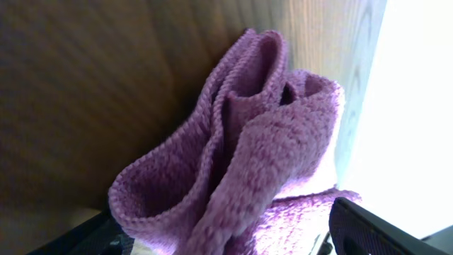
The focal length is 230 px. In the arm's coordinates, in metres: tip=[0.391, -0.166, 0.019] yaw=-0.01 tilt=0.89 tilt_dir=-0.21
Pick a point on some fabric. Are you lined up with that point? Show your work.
Fabric: at (245, 156)
Going straight down, the gripper lands at: (173, 171)
Error right in the image ≈ 0.005 m
Error up in the image ≈ 0.029 m
Image right, in the arm's axes = (cos(yaw), sin(yaw)) = (cos(-0.01), sin(-0.01)) = (1.000, -0.010)
Image up, in the arm's axes = (-sin(yaw), cos(yaw)) = (0.010, 1.000)
Move = error right * image right + error up * image up = 0.005 * (1.000, -0.010) + 0.029 * (0.010, 1.000) = (0.005, 0.029) m
Target = tip + move = (0.391, -0.166) + (0.005, 0.029) = (0.396, -0.137) m
Length of the move = sqrt(0.005^2 + 0.029^2) = 0.029 m
Lined up (within 0.02 m)? 0.029 >= 0.02, so no
